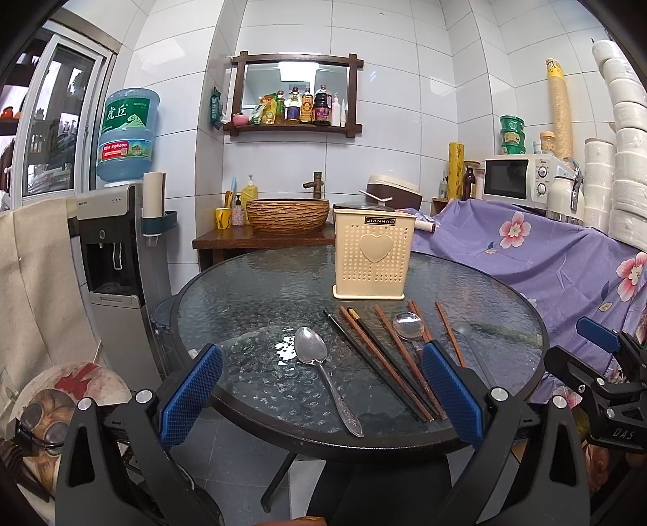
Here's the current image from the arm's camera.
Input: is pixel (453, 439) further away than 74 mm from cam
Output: yes
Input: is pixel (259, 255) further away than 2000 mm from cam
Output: no
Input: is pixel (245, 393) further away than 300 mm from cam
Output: no
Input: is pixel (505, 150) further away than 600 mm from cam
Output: yes
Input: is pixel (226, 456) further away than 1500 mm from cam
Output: no
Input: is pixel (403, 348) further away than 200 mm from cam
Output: yes
